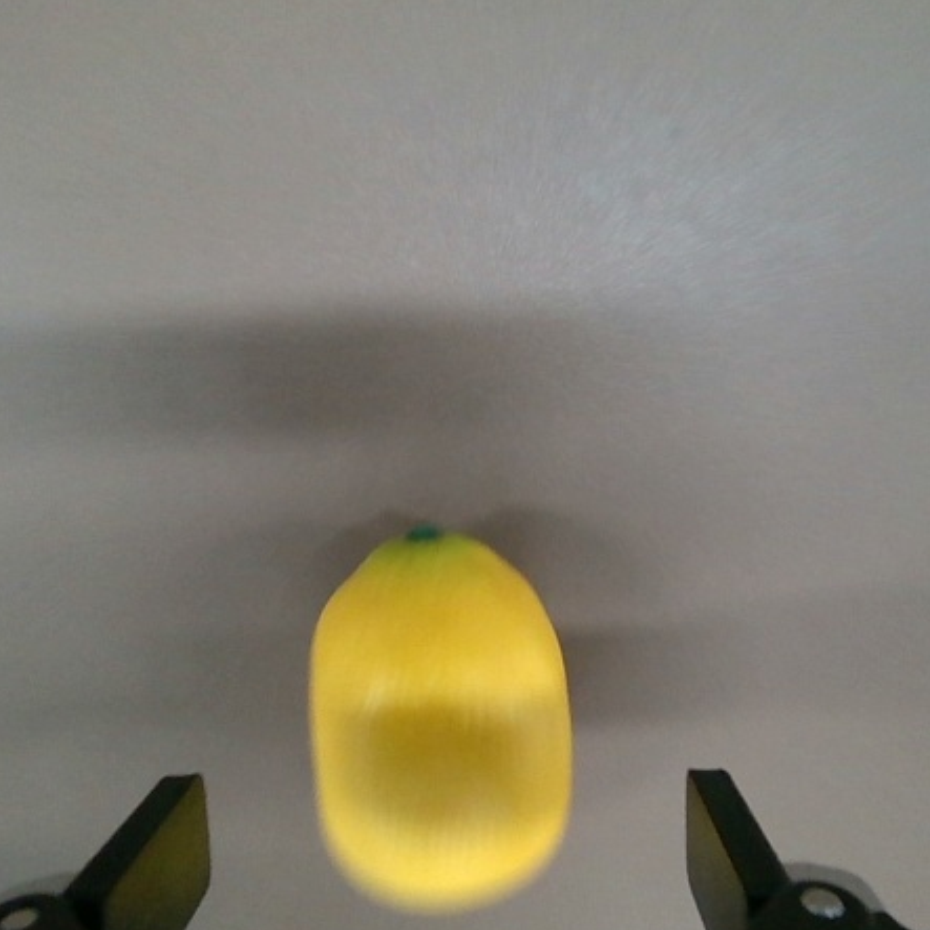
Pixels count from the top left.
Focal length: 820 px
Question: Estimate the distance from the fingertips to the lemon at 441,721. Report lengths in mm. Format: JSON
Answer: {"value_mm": 14}

